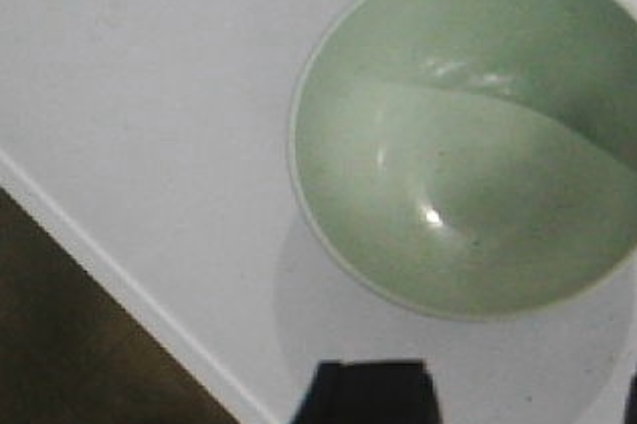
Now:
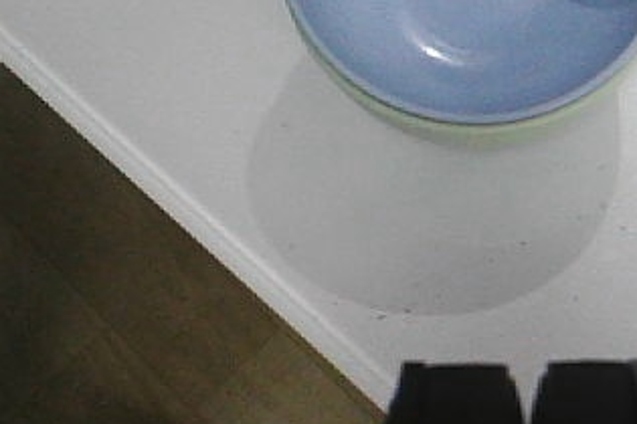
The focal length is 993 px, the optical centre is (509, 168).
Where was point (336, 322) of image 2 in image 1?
out of view
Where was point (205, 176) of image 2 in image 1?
[213, 326]
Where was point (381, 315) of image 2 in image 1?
out of view
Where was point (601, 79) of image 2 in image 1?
[603, 272]
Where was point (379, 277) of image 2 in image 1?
out of view
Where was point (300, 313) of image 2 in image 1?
out of view
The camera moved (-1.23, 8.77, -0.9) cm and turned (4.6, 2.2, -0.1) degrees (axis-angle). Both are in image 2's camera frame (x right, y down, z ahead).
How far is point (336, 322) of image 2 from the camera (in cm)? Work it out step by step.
Match in image 1: out of view, so can't triangulate
Depth ≈ 36.0 cm
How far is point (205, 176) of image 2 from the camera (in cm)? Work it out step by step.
Match in image 1: (213, 326)
Lens distortion: small
Corrected for the turn = (213, 326) rotated by (-4.6, -2.2, 0.1) degrees = (165, 411)
Disparity in y = 411 - 176 = 235 px
Pixels from centre = 411 - 168 = 243 px
Depth = (focal length · move down - pixels from centre · move ahead) / disparity = (993 · 8.77 - 243 · (-0.9)) / 235 = (8708.61 - (-218.7)) / 235 = 8927.31 / 235 = 38.0 cm
